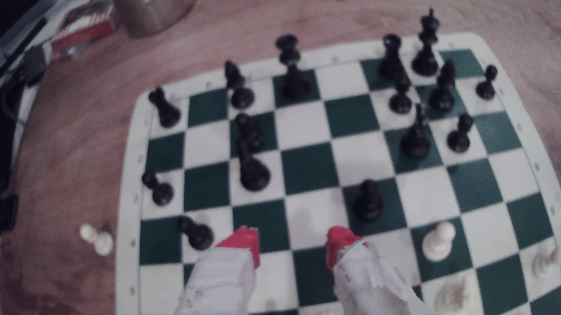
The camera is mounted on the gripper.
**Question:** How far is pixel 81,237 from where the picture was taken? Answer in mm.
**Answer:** 248 mm

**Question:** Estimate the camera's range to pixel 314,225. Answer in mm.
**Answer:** 226 mm

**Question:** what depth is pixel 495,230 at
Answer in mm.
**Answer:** 200 mm

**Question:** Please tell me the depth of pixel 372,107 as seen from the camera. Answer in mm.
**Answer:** 265 mm

